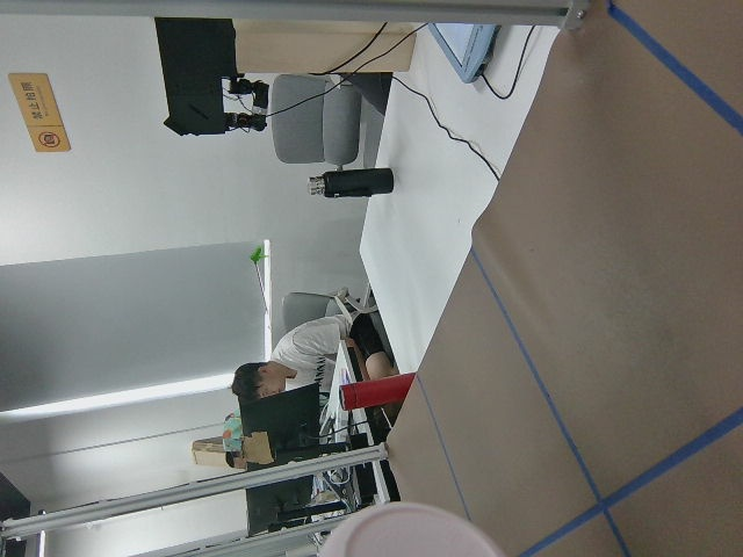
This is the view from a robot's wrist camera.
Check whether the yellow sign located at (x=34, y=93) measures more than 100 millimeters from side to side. Yes.
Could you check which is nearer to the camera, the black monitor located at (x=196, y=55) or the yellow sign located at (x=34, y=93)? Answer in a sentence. The nearer to the camera, of the black monitor located at (x=196, y=55) and the yellow sign located at (x=34, y=93), is the black monitor.
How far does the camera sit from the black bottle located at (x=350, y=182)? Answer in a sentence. The black bottle located at (x=350, y=182) appears at a camera distance of 1409 millimeters.
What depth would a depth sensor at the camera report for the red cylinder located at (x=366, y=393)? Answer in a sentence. Relative to the camera, the red cylinder located at (x=366, y=393) sits at a depth of 1313 millimeters.
